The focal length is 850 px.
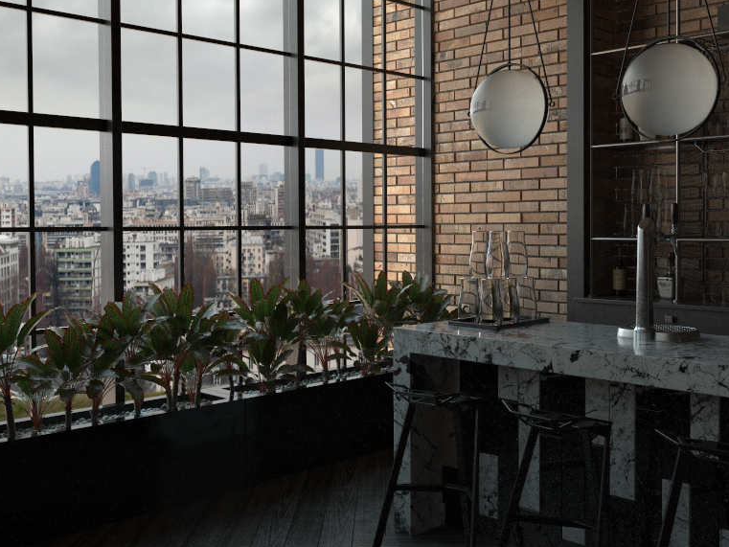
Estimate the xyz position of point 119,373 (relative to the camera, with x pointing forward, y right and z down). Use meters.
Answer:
(3.85, -1.10, 0.44)

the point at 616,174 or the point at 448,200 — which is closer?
the point at 616,174

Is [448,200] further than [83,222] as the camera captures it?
Yes

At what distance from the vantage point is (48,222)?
13.9 feet

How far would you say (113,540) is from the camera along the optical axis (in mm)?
3713

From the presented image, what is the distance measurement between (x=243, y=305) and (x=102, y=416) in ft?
3.06

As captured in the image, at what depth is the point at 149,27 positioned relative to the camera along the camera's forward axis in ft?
15.0

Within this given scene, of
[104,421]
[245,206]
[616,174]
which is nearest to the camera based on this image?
[104,421]

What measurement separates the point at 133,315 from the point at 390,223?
2.35 meters

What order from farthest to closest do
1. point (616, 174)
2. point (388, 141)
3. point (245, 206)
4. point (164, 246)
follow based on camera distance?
point (388, 141) > point (616, 174) > point (245, 206) > point (164, 246)

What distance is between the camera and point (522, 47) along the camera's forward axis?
5.51 m

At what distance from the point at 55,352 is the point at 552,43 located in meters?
3.48

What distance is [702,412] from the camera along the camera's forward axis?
2939 mm

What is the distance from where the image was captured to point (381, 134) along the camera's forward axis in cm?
583

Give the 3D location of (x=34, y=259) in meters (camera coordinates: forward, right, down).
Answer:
(4.20, -1.61, -0.07)

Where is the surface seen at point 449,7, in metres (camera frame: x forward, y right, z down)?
(5.91, 0.60, -1.88)

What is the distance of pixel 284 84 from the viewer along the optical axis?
5227mm

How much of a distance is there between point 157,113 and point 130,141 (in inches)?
9.0

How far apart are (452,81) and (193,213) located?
2182 millimetres

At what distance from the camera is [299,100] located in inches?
205

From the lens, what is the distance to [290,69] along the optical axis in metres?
5.24

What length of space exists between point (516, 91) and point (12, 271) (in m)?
2.53

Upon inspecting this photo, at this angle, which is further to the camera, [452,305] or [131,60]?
[452,305]
